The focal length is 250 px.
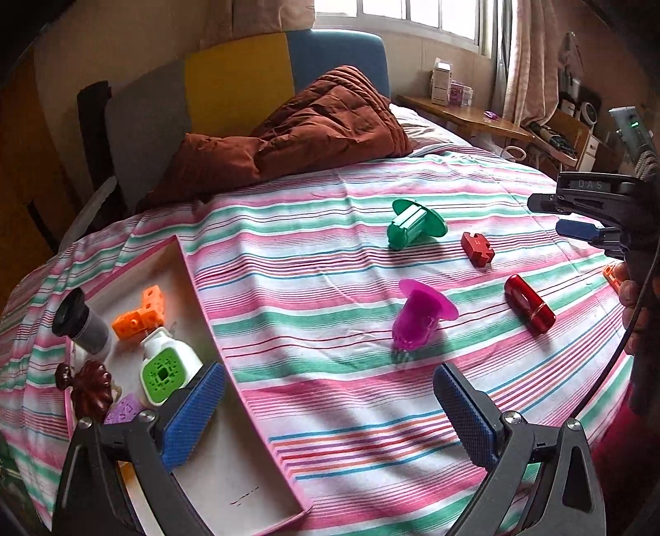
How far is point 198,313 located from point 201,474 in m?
0.143

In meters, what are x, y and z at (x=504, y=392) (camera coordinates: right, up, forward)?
(0.147, -0.087, 0.160)

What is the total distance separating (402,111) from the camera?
22.49 inches

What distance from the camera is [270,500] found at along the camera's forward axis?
0.390ft

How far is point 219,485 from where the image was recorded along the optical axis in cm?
12.4

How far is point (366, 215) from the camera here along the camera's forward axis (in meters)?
0.312

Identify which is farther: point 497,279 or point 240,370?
point 497,279

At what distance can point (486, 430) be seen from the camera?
2.38 inches

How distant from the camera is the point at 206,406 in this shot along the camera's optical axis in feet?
0.297

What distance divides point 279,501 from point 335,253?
0.233 metres

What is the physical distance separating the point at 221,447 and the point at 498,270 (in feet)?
1.061

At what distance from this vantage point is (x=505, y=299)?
0.223m

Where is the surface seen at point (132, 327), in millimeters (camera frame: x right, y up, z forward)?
(-191, -38, 191)

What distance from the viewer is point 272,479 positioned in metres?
0.129

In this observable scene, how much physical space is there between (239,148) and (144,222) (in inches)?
7.98

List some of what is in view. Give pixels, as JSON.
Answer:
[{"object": "tray", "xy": [243, 412]}]

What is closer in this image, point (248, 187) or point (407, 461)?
point (407, 461)

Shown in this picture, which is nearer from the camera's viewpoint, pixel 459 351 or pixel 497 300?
pixel 459 351
